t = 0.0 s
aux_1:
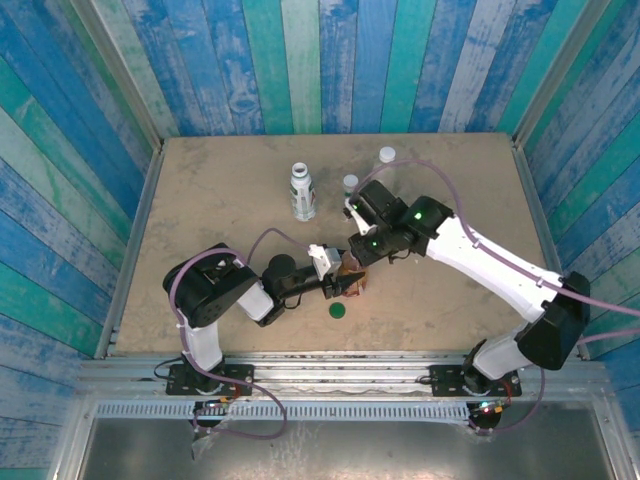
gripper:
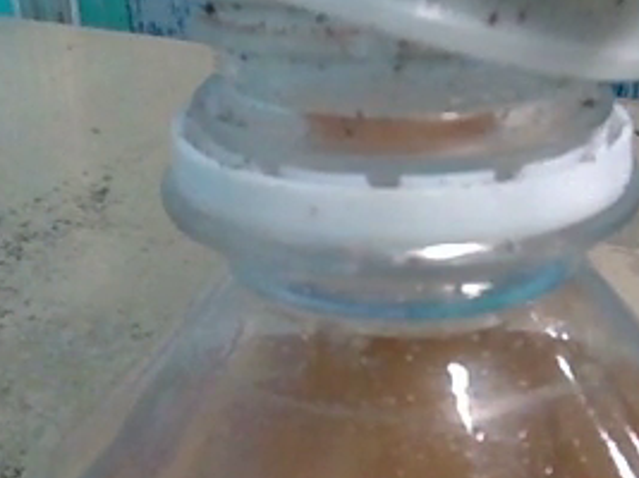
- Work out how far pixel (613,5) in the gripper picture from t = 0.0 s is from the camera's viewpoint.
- The depth is 52 mm.
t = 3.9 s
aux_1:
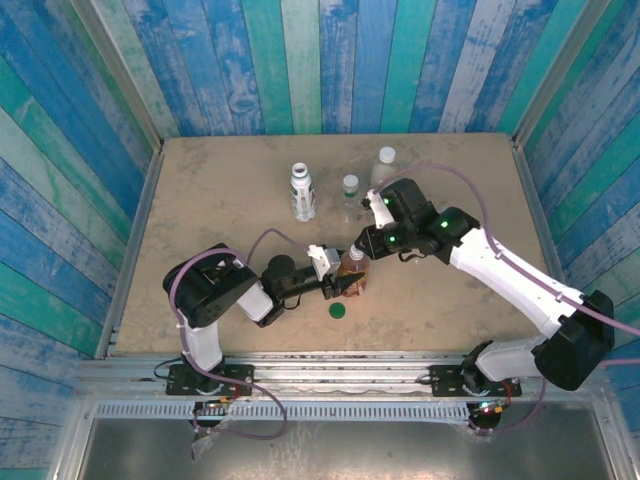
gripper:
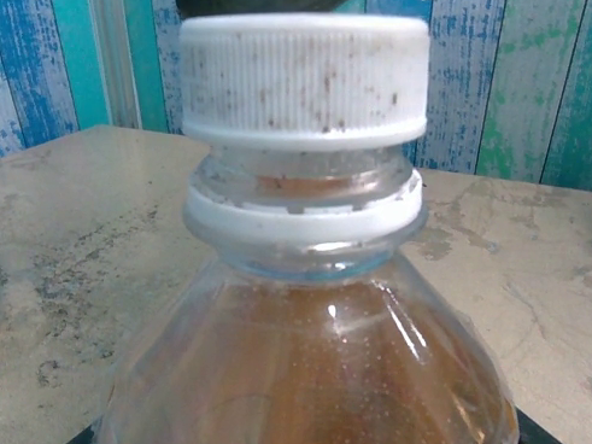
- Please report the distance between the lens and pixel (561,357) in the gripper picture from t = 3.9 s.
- Maybe 275 mm.
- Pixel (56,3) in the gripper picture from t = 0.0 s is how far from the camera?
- Somewhere near 789 mm.
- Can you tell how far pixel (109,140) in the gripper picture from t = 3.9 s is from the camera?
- Estimated at 667 mm.
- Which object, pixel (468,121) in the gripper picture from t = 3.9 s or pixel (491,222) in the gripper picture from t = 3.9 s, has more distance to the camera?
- Pixel (468,121) in the gripper picture from t = 3.9 s is deeper.
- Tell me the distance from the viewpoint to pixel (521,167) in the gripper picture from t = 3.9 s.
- Maybe 597 mm.
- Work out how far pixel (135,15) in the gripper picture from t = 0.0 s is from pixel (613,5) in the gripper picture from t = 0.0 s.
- Around 775 mm.
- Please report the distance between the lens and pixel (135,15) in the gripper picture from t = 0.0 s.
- 789 mm.
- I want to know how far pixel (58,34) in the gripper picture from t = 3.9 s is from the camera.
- About 671 mm from the camera.
